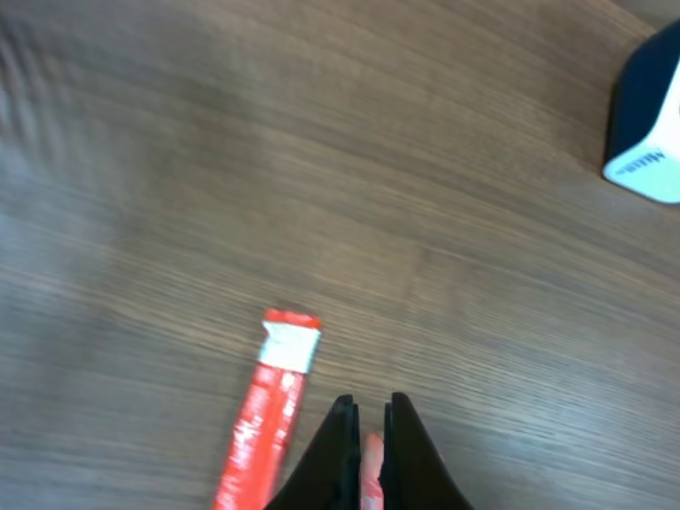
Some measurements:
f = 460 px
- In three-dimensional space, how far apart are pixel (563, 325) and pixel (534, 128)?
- 15.2 cm.
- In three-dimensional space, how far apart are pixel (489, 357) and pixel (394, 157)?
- 15.0 cm.
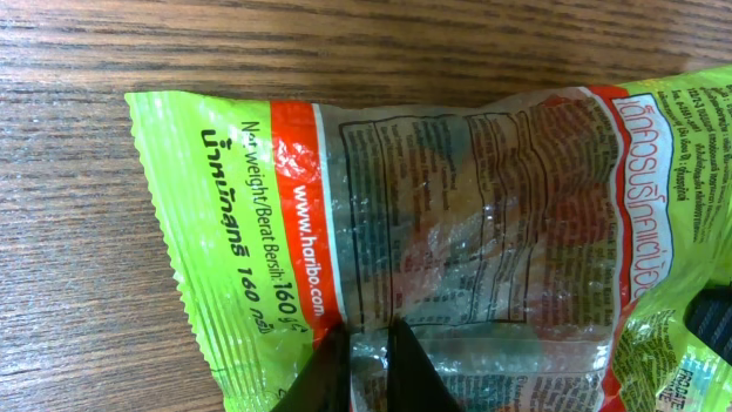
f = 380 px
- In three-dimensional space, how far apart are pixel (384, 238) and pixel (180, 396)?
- 6.9 cm.
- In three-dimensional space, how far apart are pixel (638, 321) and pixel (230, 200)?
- 11.8 cm.
